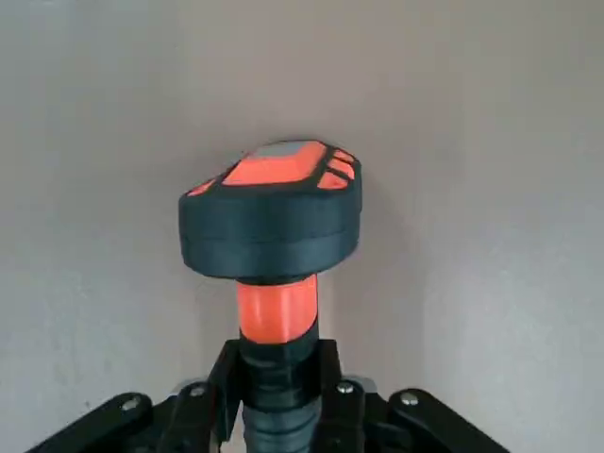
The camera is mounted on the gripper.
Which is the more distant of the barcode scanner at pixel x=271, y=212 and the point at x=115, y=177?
the point at x=115, y=177
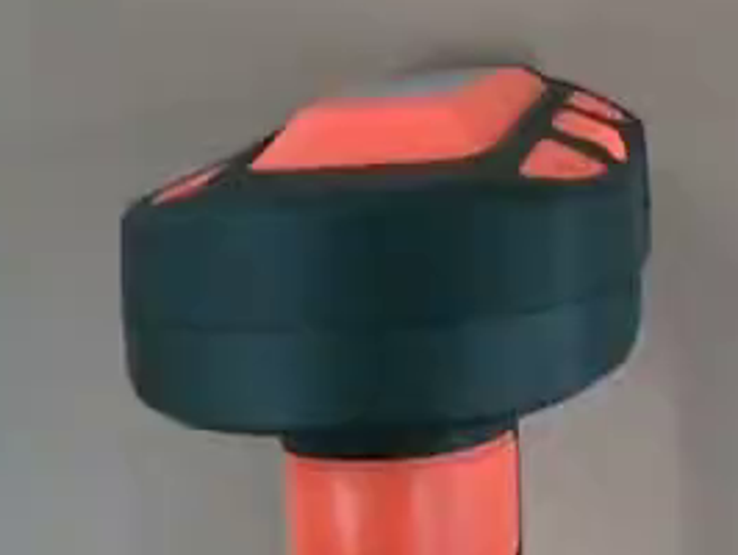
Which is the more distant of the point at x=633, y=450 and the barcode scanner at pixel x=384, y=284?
the point at x=633, y=450
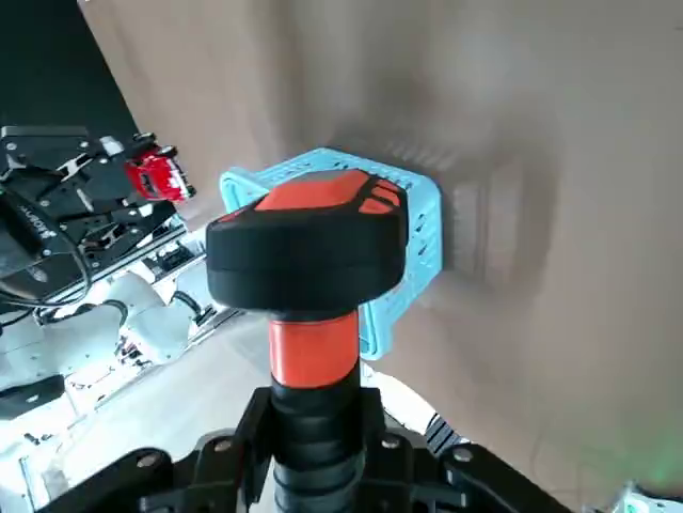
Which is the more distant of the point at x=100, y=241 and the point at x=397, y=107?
the point at x=397, y=107
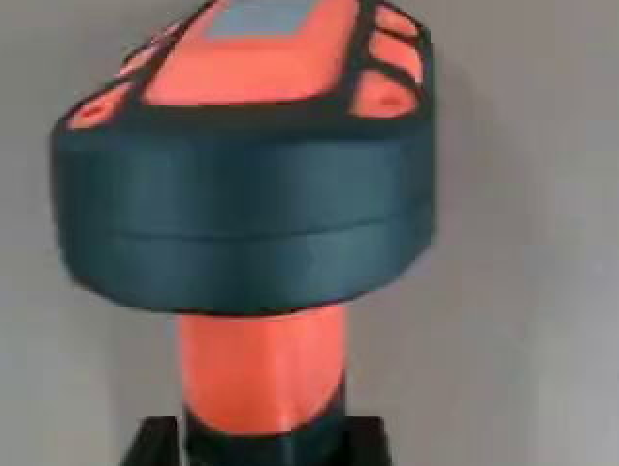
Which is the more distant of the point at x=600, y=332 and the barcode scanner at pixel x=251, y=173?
the point at x=600, y=332
